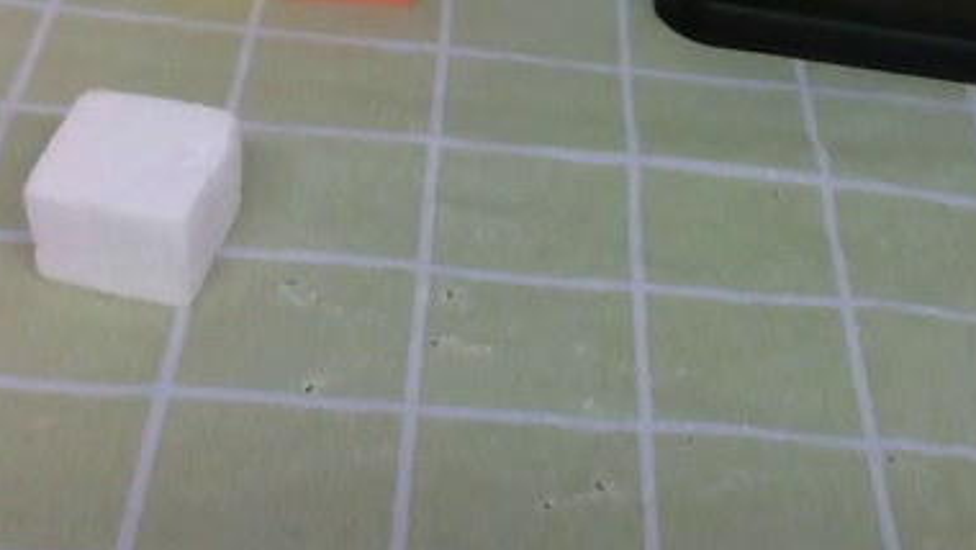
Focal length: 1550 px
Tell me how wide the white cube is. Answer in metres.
Something like 0.04 m.
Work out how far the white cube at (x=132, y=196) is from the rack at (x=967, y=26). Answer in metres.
The distance is about 0.23 m.
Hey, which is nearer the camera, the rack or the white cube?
Should be the white cube.
